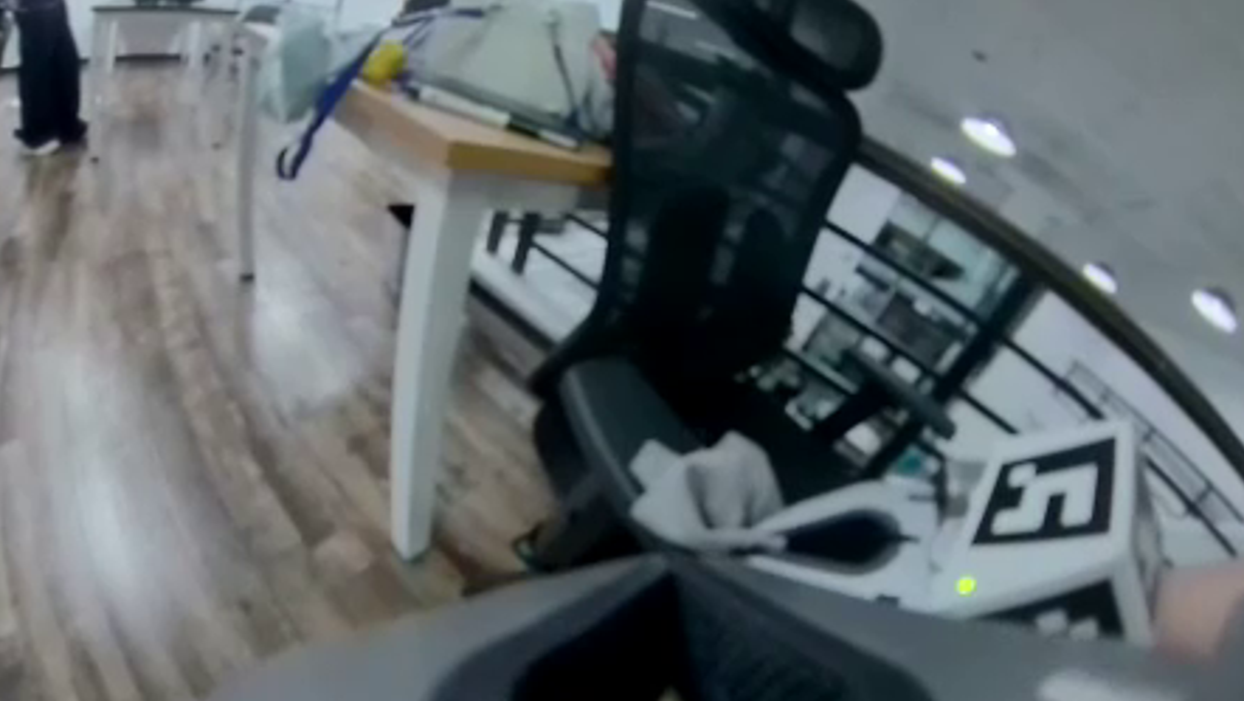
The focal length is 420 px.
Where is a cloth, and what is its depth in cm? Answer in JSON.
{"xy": [707, 496], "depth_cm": 24.0}
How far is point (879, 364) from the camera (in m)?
0.70
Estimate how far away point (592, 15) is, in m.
0.52
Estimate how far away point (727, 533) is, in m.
0.22
